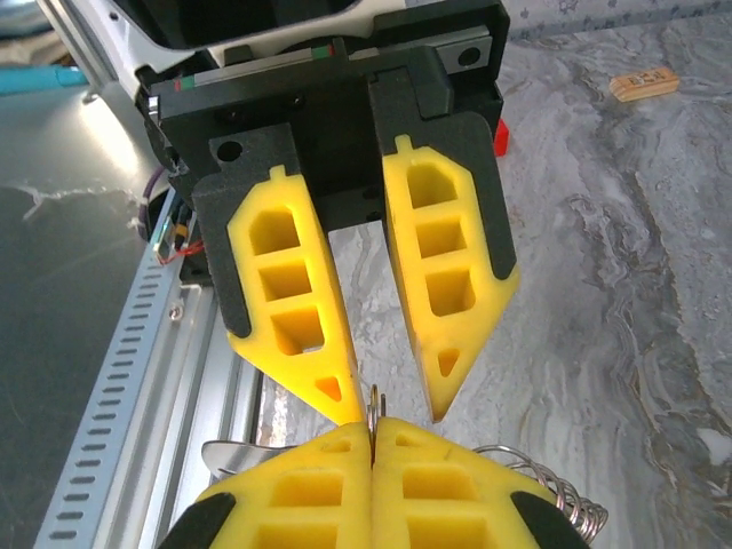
### I'd like the distance from the camera to the spot at [432, 203]. Answer in centimeters.
11

### I'd like the distance from the camera to the spot at [679, 48]. Answer in centimeters.
53

### I'd like the distance from the camera to the spot at [237, 162]. Answer in centimeters.
11

### I'd like the distance from the camera to the spot at [633, 503]. Answer in centimeters.
26

